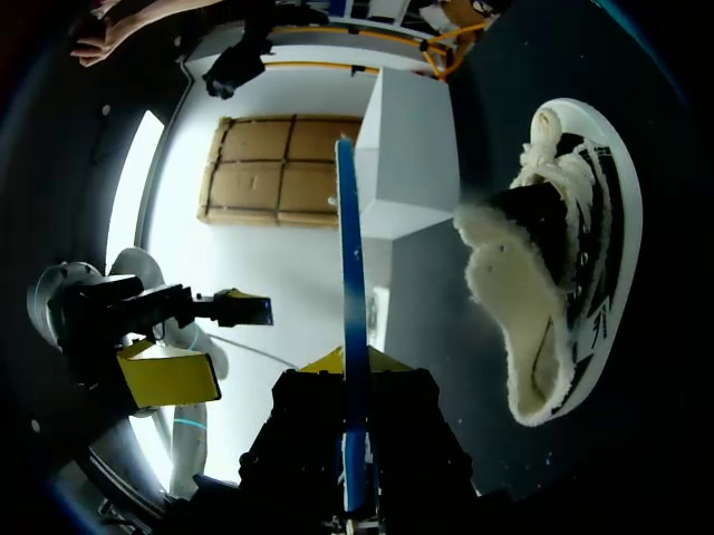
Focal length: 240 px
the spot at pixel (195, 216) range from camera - 134.7 cm
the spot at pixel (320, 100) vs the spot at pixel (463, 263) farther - the spot at pixel (320, 100)
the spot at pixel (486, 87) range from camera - 23.8 cm
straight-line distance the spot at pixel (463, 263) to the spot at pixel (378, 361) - 28.5 cm
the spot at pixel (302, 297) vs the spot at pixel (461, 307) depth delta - 118.6 cm
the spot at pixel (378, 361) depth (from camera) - 9.2 cm
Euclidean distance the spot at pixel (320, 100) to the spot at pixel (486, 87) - 166.5 cm
